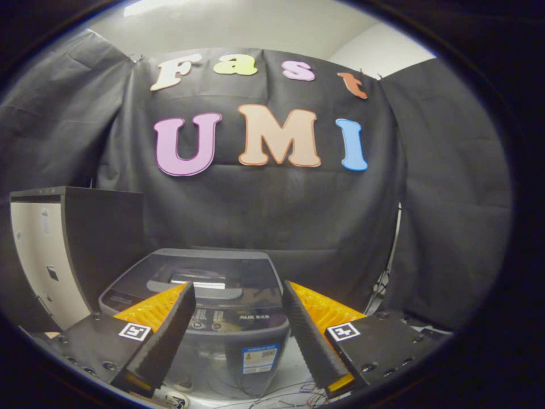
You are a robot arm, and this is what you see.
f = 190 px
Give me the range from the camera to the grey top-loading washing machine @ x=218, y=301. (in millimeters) It's about 295 millimeters away.
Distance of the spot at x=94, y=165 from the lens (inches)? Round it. I'd say 20 inches.
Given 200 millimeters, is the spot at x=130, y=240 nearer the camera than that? no
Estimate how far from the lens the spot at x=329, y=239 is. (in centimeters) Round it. Approximately 77 centimeters.
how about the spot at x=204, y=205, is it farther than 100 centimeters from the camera no
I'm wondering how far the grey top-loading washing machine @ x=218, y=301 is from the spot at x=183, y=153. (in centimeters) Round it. Around 62 centimeters.
